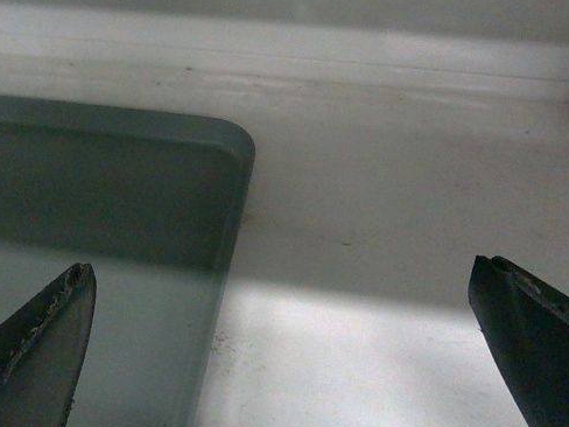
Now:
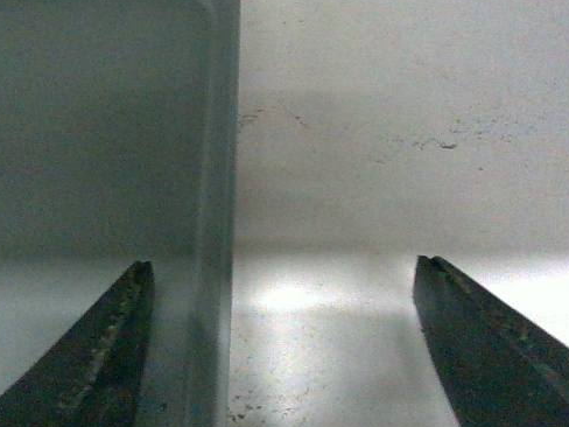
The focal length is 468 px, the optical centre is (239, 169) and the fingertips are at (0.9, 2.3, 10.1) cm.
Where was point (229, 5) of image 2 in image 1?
[249, 161]
